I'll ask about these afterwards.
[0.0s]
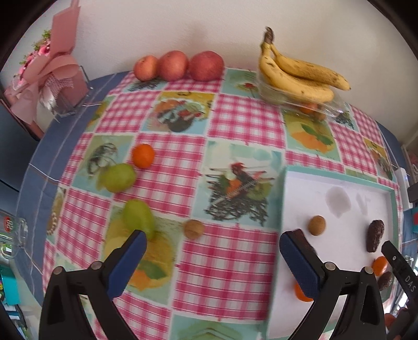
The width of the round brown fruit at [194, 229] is 0.025 meters.
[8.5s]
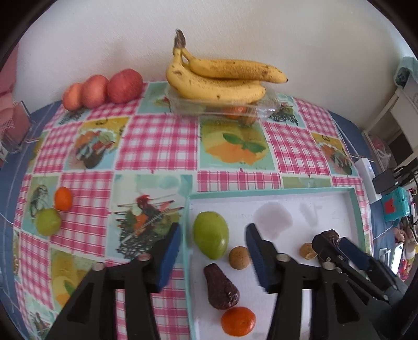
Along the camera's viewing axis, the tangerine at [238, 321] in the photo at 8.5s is 0.118 meters out.
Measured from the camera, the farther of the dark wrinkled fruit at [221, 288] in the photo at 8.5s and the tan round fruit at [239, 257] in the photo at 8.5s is the tan round fruit.
